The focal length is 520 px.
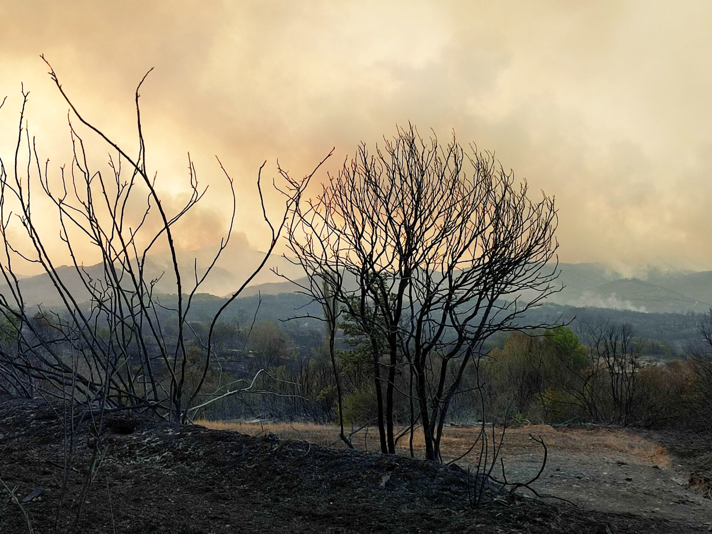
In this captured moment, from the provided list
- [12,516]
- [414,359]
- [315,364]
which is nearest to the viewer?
[12,516]

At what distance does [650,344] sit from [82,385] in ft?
258

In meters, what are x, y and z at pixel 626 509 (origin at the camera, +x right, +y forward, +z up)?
(3.55, 7.02, -3.18)

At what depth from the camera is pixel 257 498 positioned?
3.46 metres

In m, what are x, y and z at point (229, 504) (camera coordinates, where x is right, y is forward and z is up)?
(-0.80, 3.26, -1.49)

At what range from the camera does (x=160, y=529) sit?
263cm

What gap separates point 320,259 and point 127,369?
7.73ft

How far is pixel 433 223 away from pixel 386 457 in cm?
260

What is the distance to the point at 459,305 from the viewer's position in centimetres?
572

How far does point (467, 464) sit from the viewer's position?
993cm

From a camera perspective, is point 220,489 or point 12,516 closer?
point 12,516

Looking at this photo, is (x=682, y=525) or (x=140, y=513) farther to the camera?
(x=682, y=525)

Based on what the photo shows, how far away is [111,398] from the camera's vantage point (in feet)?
17.1

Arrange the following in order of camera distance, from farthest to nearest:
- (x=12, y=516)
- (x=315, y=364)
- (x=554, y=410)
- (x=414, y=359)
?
1. (x=315, y=364)
2. (x=554, y=410)
3. (x=414, y=359)
4. (x=12, y=516)

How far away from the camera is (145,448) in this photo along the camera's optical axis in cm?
409

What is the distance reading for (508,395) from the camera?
29.2 meters

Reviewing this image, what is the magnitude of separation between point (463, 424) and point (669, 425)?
8376 mm

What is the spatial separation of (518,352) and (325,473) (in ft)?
95.3

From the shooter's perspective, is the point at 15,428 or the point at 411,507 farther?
the point at 15,428

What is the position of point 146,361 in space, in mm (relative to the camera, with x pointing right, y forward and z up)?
(-1932, 4747, -873)

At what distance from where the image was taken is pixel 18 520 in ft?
8.14

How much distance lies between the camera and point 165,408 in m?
5.05

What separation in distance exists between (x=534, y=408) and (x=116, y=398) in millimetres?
25924
